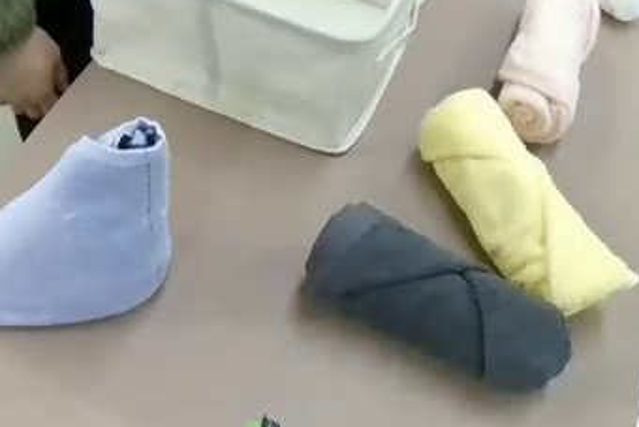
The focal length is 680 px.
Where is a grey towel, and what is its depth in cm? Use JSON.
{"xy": [382, 275], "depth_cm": 48.4}
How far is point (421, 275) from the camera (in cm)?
48.6
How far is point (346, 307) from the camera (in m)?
0.497
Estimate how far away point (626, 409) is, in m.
0.558
